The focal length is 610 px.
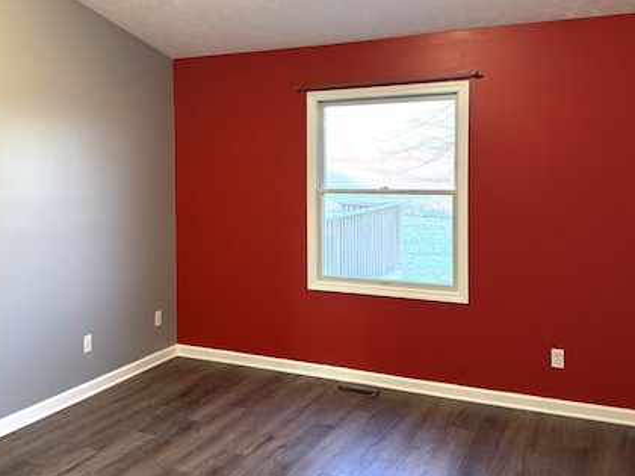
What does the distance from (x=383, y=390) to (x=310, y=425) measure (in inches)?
30.8

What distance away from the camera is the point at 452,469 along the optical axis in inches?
128

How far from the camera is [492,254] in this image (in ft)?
13.3

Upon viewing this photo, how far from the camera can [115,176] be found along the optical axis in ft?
13.8

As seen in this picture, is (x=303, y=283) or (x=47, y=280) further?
(x=303, y=283)

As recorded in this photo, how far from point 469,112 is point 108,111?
2414mm

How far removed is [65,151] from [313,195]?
175cm

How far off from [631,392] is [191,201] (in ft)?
10.6

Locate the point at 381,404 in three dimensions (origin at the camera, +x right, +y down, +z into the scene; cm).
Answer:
(40, 105, 409)

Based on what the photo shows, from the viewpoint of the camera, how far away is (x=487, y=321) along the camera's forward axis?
4.10 m

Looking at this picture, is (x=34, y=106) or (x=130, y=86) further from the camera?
(x=130, y=86)

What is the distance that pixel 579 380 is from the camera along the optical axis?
3933 millimetres

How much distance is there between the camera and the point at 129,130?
14.1ft

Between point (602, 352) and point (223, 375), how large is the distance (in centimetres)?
248

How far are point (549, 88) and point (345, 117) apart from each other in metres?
1.33

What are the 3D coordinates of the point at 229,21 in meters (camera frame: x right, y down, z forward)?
(-0.59, -1.46, 4.00)

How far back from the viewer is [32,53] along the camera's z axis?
11.4 feet

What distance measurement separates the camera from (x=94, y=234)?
4053 mm

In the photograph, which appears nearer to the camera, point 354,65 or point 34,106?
point 34,106

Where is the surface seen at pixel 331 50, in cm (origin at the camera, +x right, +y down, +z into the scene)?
(10, -133, 431)

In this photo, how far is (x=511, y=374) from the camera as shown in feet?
13.4
